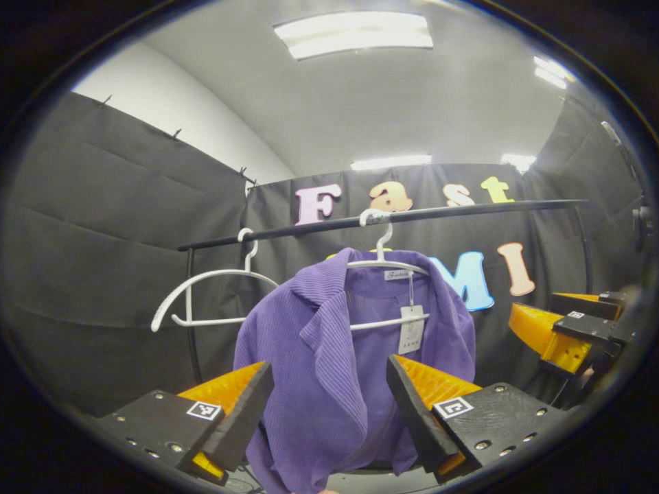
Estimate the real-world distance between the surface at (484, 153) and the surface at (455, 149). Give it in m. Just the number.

0.48

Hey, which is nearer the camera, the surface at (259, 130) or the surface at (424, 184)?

surface at (424, 184)

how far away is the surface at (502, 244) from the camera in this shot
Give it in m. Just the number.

0.80

